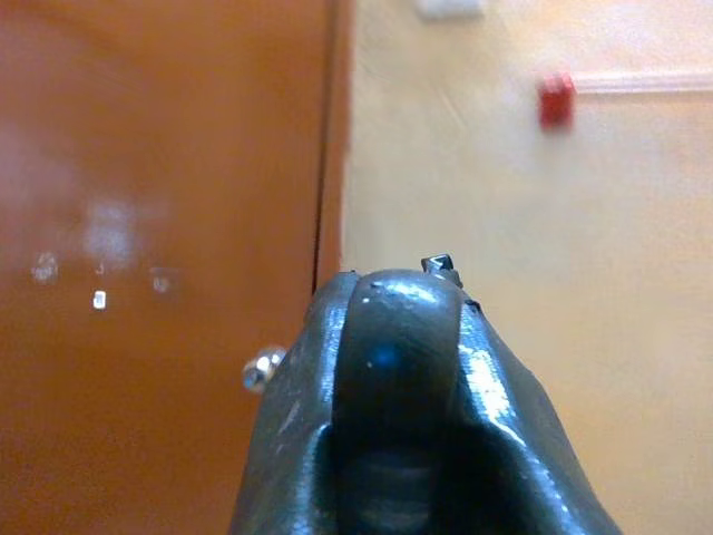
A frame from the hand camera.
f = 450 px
range to the surface at [577, 239] ... 22.7 in
depth reading for the surface at [547, 76] ... 23.4 in
sensor-to-surface at [486, 230] distance ... 23.9 in
